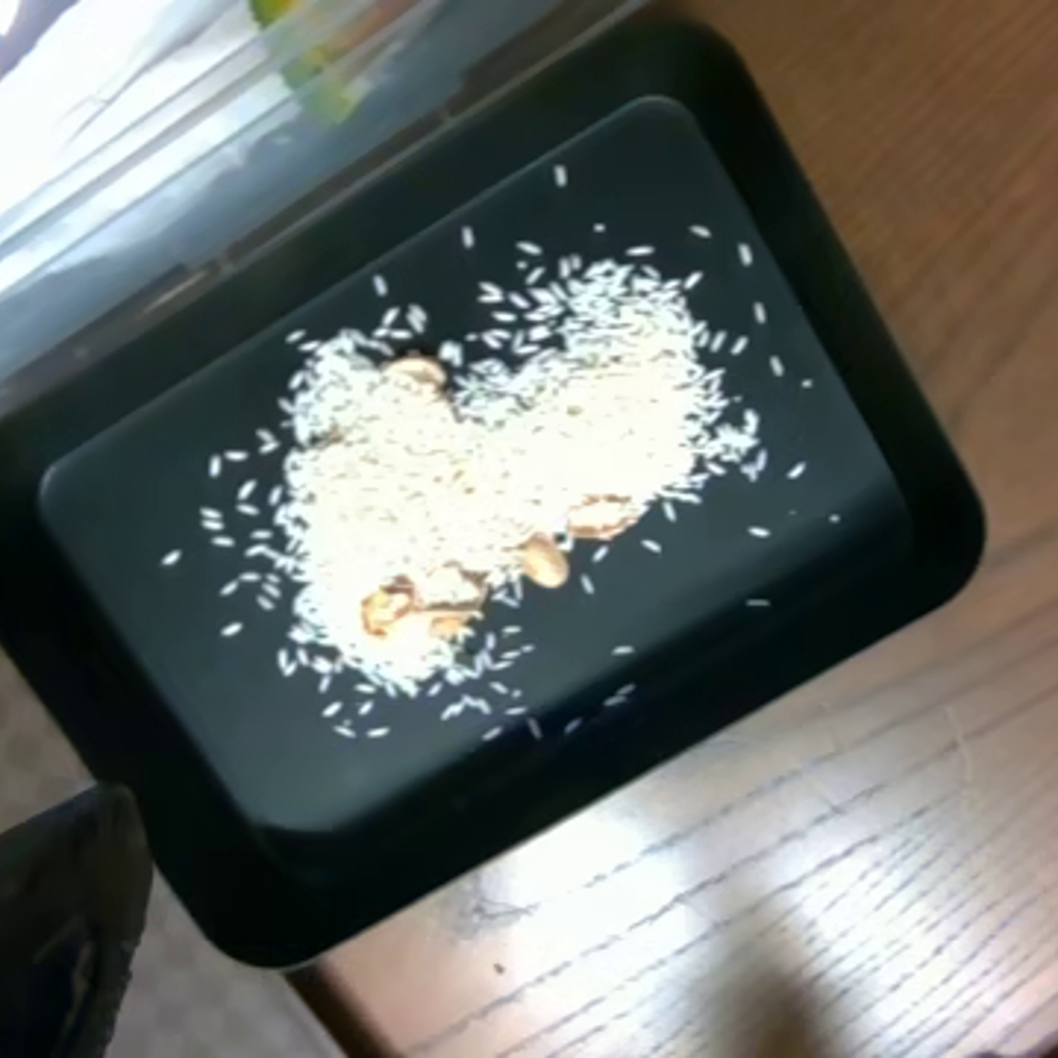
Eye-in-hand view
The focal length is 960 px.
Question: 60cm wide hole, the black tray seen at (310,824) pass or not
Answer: Yes.

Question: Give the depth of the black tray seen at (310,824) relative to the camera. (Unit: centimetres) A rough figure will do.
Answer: 33cm, roughly.

